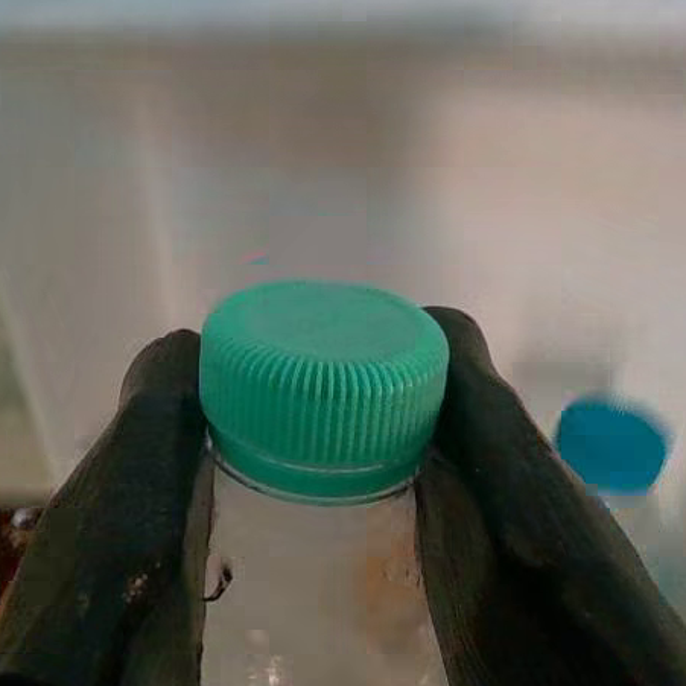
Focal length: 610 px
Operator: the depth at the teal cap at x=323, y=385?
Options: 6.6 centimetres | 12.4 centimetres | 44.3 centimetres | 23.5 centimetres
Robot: 6.6 centimetres
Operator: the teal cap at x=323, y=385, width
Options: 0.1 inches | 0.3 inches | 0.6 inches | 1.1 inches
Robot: 1.1 inches
